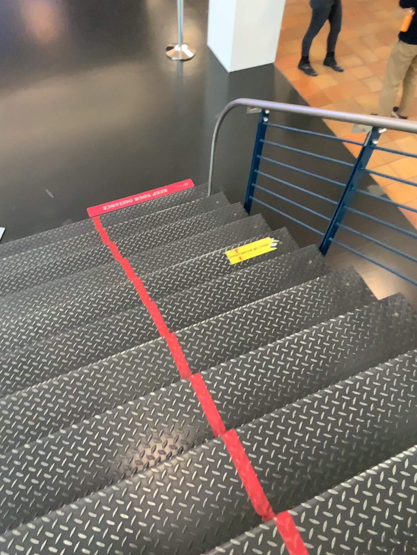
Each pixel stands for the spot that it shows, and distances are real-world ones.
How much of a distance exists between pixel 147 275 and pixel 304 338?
3.70 ft

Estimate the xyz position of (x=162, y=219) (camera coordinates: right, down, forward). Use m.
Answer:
(-0.35, -0.41, 3.57)

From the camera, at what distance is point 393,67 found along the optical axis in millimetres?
4375

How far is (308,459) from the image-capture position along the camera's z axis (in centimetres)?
151

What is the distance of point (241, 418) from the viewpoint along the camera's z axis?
5.54 ft

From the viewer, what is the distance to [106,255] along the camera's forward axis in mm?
3139

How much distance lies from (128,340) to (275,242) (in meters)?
1.17

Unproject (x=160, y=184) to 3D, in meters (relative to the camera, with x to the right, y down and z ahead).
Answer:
(-0.44, -0.82, 4.30)

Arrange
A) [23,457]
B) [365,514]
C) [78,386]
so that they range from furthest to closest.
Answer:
[78,386] > [23,457] > [365,514]

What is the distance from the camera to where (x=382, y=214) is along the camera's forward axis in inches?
161

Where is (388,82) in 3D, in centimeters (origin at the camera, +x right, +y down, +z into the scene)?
(176, -184, 447)

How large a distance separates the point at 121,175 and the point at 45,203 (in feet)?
2.43

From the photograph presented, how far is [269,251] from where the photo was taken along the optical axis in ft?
9.23

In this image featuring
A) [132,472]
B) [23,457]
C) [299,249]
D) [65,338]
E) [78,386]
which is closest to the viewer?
[132,472]

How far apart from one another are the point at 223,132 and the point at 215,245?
1949 millimetres

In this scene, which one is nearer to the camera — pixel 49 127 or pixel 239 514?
pixel 239 514

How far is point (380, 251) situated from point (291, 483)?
285 cm

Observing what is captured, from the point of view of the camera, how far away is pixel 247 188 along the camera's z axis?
4223mm

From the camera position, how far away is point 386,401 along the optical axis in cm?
162

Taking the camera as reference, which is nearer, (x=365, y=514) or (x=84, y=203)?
(x=365, y=514)

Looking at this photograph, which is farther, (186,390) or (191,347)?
(191,347)

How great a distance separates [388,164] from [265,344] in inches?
123

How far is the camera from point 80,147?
178 inches
